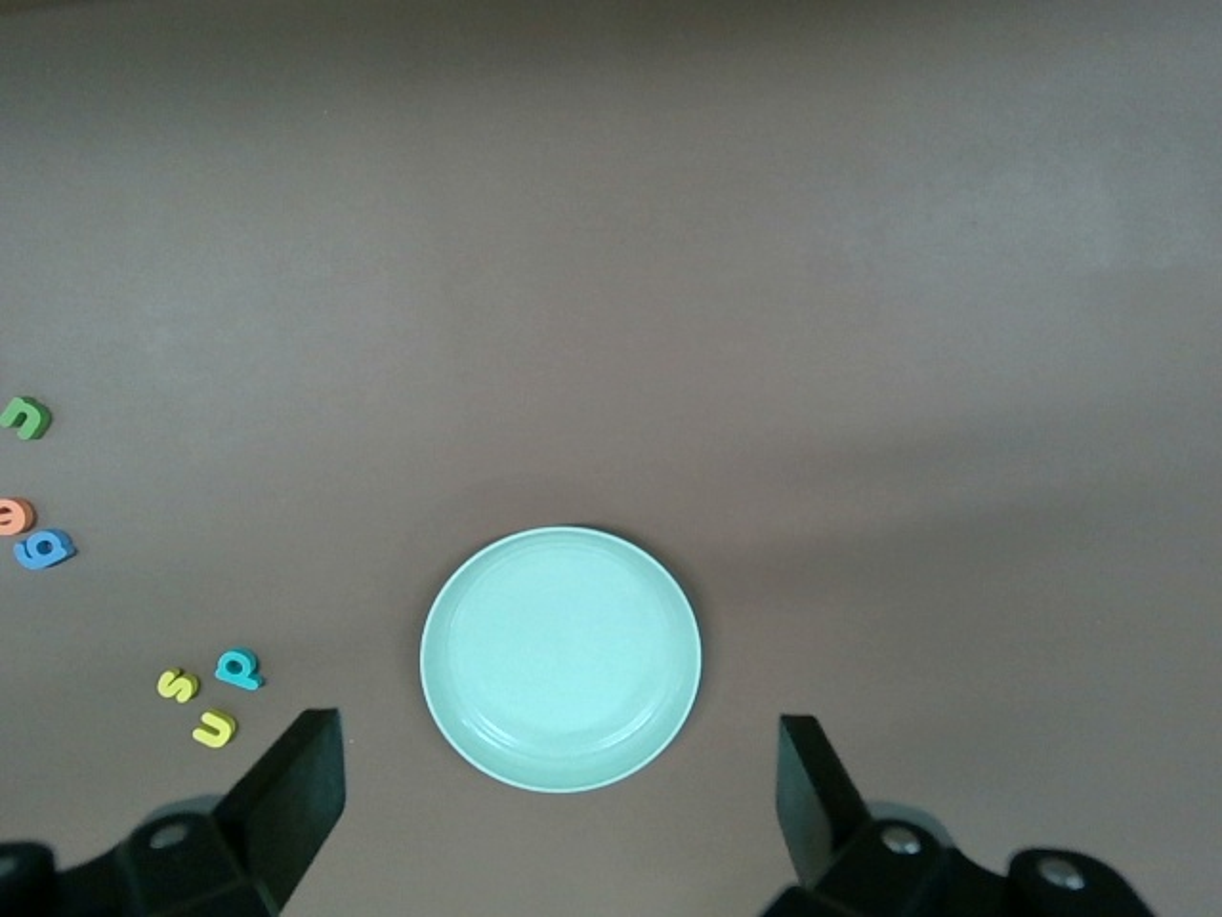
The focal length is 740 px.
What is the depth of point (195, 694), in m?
0.537
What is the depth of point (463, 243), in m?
0.502
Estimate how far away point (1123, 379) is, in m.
0.532
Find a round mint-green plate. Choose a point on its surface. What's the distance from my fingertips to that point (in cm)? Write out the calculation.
Where the fingertips would meet: at (566, 730), depth ≈ 16.4 cm
Round mint-green plate: at (562, 639), depth ≈ 54.0 cm
Forward = object depth − fingertip depth = 54.0 − 16.4 = 37.6 cm
Right of the fingertips ≈ -2.8 cm
Down from the fingertips ≈ 7.0 cm
Straight-line distance = √(forward² + right² + down²) = √(37.6² + (-2.8)² + 7.0²) = 38.3 cm
